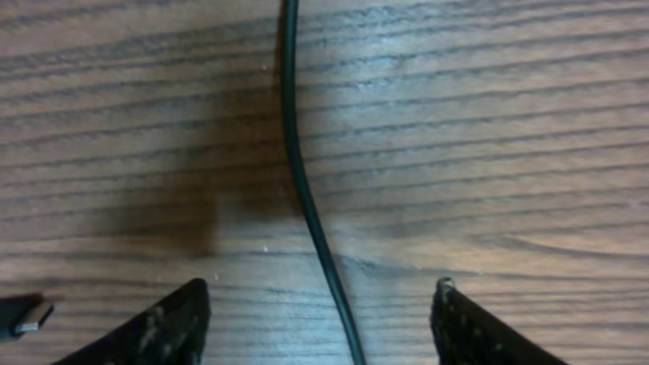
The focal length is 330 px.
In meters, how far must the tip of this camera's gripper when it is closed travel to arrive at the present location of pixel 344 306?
0.026

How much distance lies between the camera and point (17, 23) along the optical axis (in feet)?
0.293

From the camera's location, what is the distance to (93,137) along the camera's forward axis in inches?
3.86

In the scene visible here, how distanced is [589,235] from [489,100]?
6.7cm

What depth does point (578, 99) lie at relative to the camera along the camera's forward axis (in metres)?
0.110

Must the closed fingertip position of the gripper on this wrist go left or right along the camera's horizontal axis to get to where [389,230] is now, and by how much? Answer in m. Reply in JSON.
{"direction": "right", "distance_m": 0.023}

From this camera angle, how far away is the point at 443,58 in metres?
0.102

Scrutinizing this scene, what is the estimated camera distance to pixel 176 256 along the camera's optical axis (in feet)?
0.358

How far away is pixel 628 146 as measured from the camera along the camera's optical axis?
0.115 metres

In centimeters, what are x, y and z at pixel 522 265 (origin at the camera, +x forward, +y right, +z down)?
(12.3, 7.4, 3.1)

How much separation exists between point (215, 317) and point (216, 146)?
0.199 feet

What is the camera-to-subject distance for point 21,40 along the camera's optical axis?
90mm

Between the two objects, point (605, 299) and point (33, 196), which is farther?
point (605, 299)

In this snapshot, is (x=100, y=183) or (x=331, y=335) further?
(x=331, y=335)

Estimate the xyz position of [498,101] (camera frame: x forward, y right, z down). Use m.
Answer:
(0.107, 0.057, -0.027)

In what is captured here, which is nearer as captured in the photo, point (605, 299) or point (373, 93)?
point (373, 93)

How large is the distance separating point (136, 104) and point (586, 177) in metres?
0.152

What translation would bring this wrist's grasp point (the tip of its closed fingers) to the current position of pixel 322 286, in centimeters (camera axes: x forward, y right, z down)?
(2.1, 0.0, 0.3)

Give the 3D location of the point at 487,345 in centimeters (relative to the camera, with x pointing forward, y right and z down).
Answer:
(6.6, 3.2, 3.3)

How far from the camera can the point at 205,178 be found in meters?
0.104

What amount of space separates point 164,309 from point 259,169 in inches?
1.89

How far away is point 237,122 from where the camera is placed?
10.1 centimetres

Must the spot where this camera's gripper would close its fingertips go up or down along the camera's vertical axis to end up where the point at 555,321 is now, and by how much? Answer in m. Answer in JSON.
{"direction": "down", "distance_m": 0.022}

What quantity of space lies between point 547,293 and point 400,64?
105 millimetres

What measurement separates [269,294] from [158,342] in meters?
0.051
